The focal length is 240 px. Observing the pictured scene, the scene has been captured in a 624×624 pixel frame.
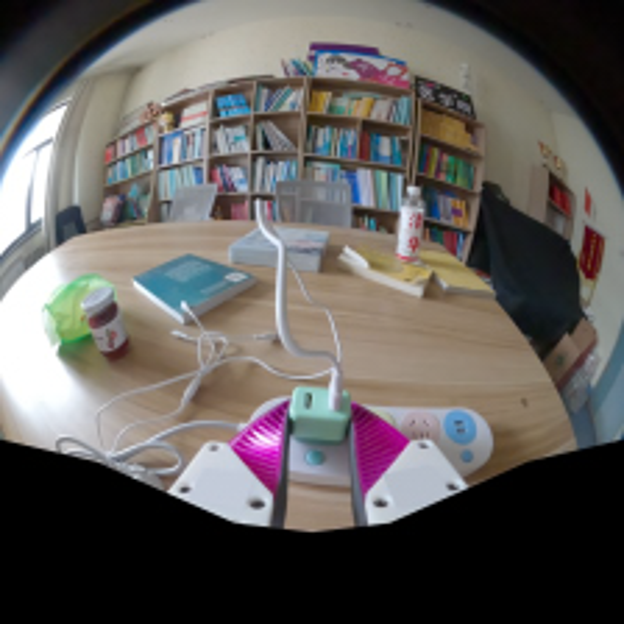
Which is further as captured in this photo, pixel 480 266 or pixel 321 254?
pixel 480 266

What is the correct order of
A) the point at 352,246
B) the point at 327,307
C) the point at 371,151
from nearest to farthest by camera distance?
the point at 327,307
the point at 352,246
the point at 371,151

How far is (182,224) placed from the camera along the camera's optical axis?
0.921 metres

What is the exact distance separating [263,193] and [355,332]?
171.3 centimetres

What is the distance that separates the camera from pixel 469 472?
0.139 m

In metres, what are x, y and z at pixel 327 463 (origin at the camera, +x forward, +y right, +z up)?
(0.158, 0.011, -0.115)

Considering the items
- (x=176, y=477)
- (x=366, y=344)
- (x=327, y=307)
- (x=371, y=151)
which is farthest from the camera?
(x=371, y=151)

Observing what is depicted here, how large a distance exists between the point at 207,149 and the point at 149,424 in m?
2.059

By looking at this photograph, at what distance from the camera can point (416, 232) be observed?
54.2 cm

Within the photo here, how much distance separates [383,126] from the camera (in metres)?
1.397

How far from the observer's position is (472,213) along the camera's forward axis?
155.7cm

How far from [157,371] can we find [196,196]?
6.123ft

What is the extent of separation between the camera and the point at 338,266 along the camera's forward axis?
0.565 m

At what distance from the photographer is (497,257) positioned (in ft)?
4.334

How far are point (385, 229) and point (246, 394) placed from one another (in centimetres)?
185.7

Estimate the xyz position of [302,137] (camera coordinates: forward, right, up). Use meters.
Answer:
(1.441, -0.075, 1.263)

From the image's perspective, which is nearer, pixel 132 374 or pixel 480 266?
pixel 132 374

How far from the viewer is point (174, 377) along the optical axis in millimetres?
247

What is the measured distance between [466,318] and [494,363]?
0.127 m

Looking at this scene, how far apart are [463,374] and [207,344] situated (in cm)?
35.4

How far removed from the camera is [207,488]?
2.46 inches

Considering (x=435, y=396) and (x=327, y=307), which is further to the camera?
(x=327, y=307)

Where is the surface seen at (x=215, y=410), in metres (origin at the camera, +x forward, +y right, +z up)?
(0.221, -0.099, -0.102)
